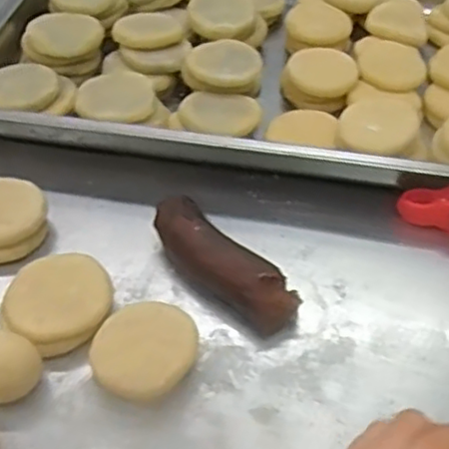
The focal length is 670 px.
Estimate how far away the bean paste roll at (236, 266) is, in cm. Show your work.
Opposite edges: (155, 212), (292, 321)
Real size ≈ 12.0 cm
Size in the image = √((292 - 155)² + (321 - 212)²) = 175 px
Distance = focal length × real size / size in the image = 670 × 12.0 / 175 = 45.9 cm
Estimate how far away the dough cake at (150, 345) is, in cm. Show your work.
Opposite edges: (88, 351), (197, 351)
Real size ≈ 6.7 cm
Size in the image = 197 - 88 = 109 px
Distance = focal length × real size / size in the image = 670 × 6.7 / 109 = 41.2 cm
